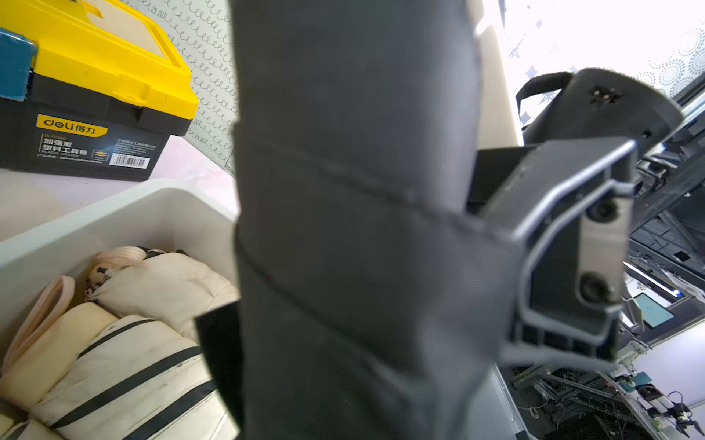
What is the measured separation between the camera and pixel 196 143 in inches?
24.26

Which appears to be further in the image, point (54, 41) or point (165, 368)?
point (54, 41)

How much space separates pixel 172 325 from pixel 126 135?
0.890 ft

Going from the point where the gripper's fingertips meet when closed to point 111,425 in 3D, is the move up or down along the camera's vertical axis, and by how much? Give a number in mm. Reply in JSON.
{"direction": "down", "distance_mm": 58}

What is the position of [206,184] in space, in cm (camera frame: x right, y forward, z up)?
(-27.2, 48.0, 5.4)

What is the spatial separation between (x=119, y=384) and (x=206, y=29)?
2.025 ft

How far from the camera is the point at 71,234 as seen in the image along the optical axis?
5.81 inches

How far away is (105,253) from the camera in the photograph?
17.9cm

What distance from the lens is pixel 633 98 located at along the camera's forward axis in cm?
12.6

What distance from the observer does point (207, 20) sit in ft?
1.692

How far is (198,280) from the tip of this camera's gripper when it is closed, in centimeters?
15.8

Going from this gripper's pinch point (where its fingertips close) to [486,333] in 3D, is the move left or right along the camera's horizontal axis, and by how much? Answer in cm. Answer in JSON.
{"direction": "right", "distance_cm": 2.3}

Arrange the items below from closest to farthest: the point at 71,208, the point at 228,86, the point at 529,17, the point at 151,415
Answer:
the point at 151,415, the point at 71,208, the point at 529,17, the point at 228,86

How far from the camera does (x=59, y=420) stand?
0.432 ft

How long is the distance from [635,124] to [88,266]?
346 millimetres

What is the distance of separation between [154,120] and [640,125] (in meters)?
0.444

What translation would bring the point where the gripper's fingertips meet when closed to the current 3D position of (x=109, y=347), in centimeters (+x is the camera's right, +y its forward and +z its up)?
(-14.2, 5.2, -2.4)

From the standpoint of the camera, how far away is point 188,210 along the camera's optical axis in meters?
0.235

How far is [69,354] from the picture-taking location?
0.142 meters

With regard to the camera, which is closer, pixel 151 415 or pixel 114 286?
pixel 151 415

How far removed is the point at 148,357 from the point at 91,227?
8.7 cm

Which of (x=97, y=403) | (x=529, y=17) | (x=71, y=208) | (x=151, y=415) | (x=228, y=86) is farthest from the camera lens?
(x=228, y=86)

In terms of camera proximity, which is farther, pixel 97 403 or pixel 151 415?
pixel 97 403

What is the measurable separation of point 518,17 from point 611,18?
0.532 feet

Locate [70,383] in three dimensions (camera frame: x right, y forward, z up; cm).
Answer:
(-15.4, 13.8, -8.9)

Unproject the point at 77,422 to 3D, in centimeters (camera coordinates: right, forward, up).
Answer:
(-14.5, 13.3, -10.5)

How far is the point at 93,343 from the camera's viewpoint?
0.146 meters
